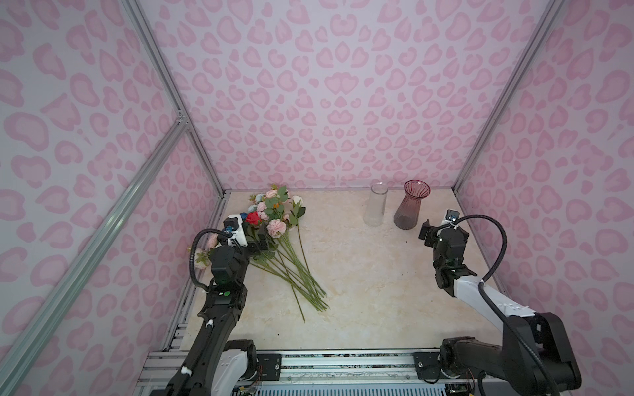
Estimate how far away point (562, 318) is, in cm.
73.7
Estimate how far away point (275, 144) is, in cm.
107.2
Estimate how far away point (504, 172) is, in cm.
96.3
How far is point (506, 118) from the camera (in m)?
0.933
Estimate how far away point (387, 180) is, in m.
1.240
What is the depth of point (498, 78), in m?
0.871
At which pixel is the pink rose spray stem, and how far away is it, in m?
(281, 260), 0.967 m
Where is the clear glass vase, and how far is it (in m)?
(373, 215), 1.091 m
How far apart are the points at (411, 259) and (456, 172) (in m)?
0.522
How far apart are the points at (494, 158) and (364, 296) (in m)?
0.763
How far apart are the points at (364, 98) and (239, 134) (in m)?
0.531
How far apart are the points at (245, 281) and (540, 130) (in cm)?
113.2
